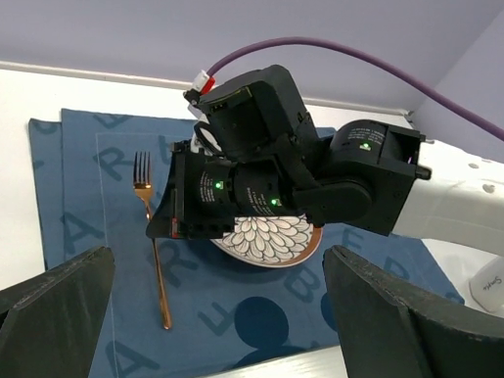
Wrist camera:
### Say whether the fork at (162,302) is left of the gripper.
yes

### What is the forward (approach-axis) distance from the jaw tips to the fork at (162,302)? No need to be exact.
about 0.11 meters

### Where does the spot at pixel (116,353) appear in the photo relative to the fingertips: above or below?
below

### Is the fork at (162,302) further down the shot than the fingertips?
yes

